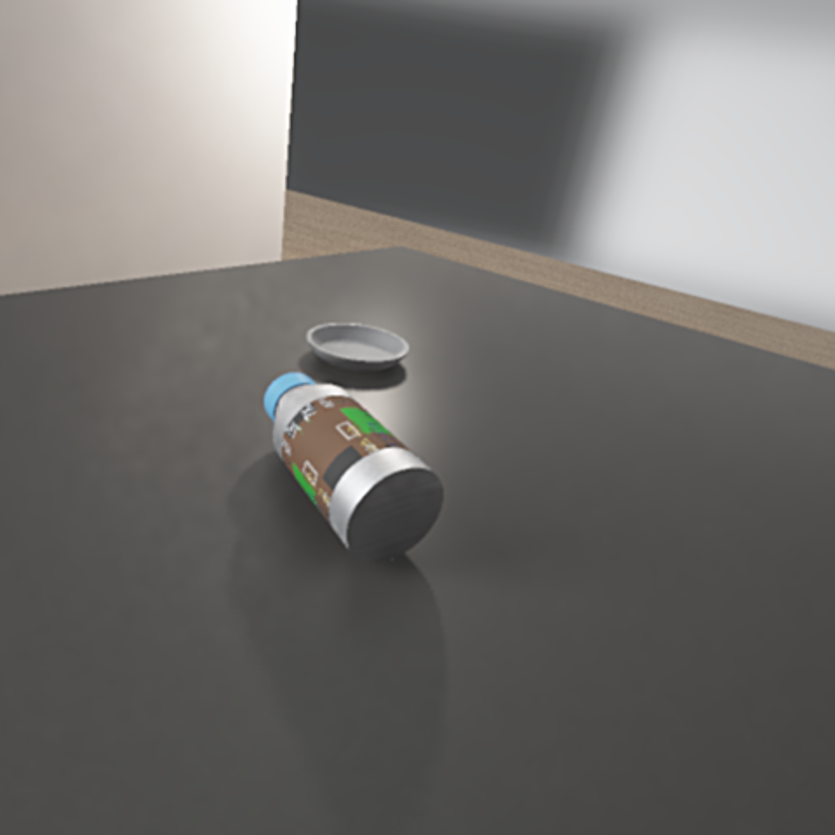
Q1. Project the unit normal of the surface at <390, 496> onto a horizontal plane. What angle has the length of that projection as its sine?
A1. 90°

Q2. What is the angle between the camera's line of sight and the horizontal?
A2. 26°

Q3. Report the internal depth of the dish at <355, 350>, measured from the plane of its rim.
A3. 0.4 in

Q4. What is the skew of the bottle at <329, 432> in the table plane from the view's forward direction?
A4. 38°

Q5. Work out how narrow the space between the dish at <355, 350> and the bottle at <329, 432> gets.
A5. 3.4 in

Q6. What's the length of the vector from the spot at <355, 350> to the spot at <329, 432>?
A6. 8.2 in

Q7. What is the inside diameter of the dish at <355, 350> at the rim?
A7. 2.8 in

